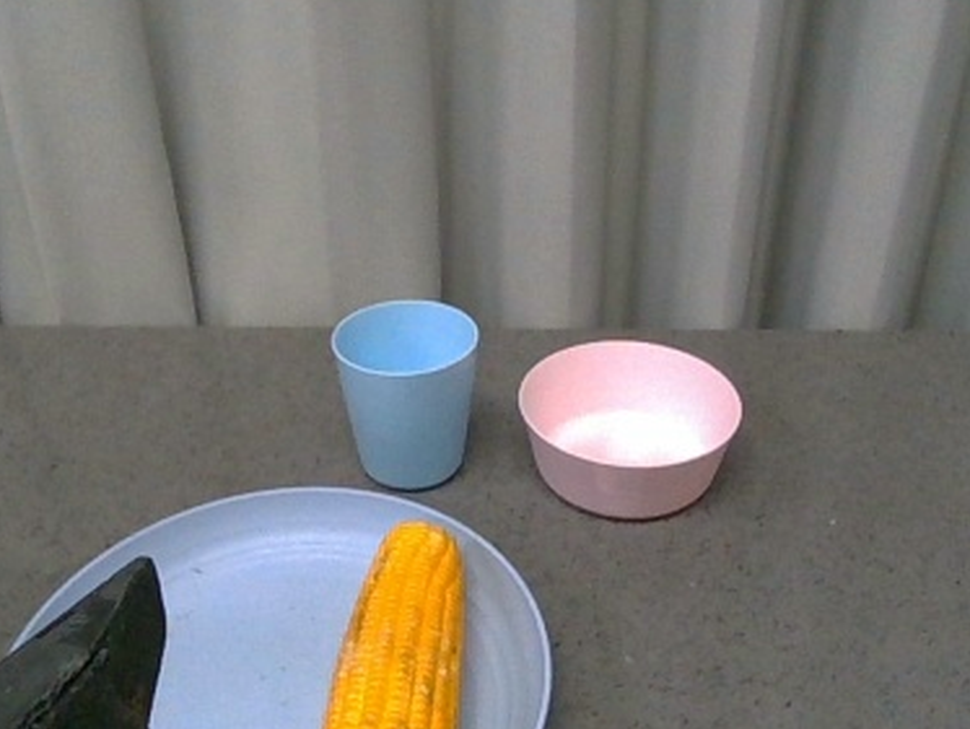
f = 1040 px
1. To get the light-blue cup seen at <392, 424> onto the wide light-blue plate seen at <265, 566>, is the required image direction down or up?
down
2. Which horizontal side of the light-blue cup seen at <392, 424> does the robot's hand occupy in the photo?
right
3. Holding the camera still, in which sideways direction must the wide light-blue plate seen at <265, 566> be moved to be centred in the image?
right
